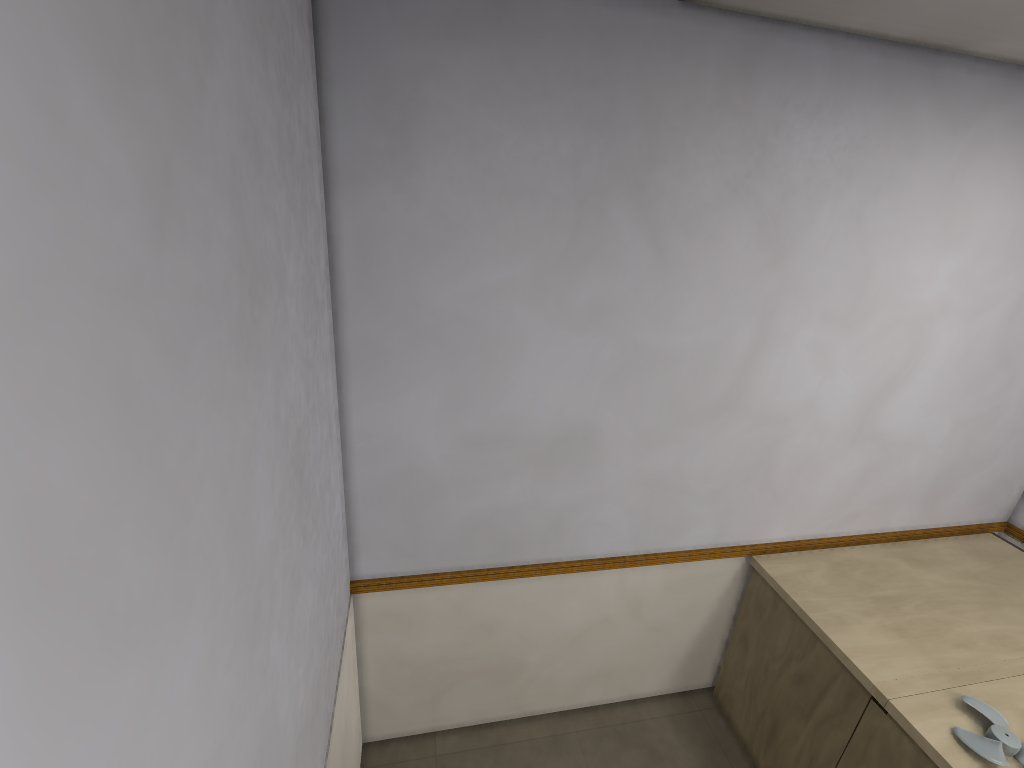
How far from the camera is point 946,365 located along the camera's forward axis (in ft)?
5.877

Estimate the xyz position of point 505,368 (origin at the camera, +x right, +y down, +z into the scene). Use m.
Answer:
(-0.020, -0.048, 1.430)

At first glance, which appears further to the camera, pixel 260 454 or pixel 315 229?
pixel 315 229

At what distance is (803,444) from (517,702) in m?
1.596

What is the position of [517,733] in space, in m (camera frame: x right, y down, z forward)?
(0.023, 1.490, 1.988)

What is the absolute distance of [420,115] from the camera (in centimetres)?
113.9

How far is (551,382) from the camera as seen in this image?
1.479 meters

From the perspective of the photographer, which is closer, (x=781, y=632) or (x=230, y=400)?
(x=230, y=400)

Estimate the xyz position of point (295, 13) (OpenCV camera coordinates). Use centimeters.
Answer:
(-40.7, -69.7, 87.7)

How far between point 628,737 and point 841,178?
2282mm

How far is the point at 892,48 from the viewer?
130.7 centimetres

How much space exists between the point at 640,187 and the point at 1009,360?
5.777 ft

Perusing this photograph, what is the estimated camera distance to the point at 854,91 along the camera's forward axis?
4.366ft

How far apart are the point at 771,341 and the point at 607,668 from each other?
5.040 ft

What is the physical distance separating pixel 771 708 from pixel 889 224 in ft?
6.060

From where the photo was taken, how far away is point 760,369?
63.91 inches

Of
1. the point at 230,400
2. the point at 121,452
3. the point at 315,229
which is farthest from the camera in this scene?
the point at 315,229

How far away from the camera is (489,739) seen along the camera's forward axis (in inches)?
77.09

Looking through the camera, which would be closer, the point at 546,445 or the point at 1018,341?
the point at 546,445

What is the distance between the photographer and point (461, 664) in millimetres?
1854

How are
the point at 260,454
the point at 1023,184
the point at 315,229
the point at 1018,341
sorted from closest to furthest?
the point at 260,454
the point at 315,229
the point at 1023,184
the point at 1018,341

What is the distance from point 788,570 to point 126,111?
2.261 m

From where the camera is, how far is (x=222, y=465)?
1.726ft
